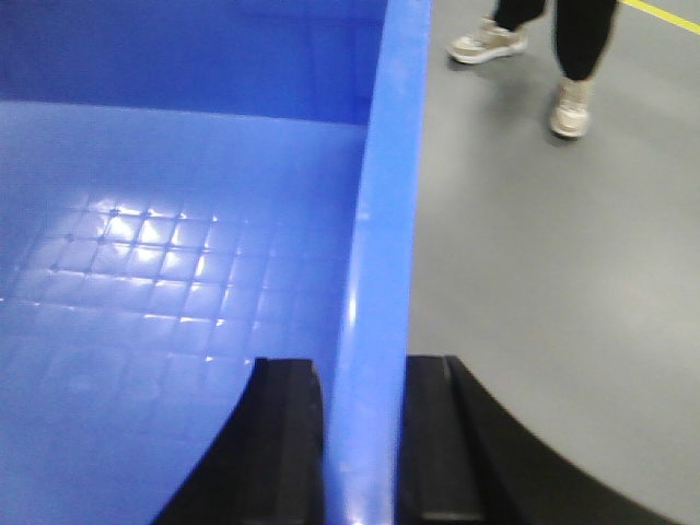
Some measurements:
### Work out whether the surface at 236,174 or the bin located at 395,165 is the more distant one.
surface at 236,174

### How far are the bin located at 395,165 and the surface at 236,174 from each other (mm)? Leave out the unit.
177

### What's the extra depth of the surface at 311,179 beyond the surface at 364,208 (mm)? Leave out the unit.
161

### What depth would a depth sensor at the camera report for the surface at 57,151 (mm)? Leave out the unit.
350

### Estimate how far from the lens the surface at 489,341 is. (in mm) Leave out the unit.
1328

